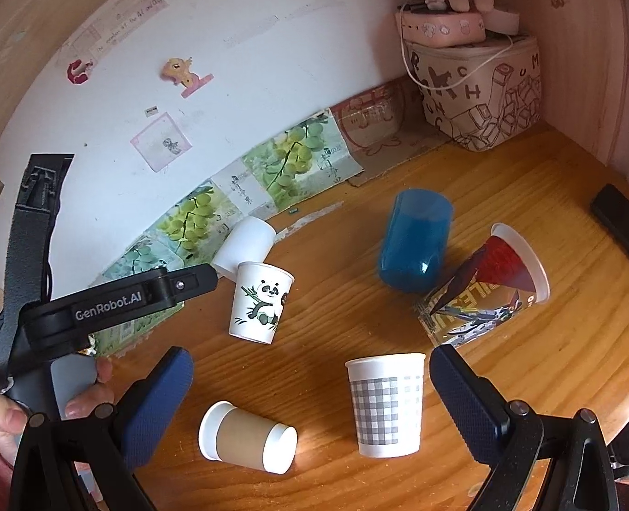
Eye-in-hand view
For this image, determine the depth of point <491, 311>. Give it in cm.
19.6 cm
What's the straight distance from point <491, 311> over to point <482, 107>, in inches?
11.1 in
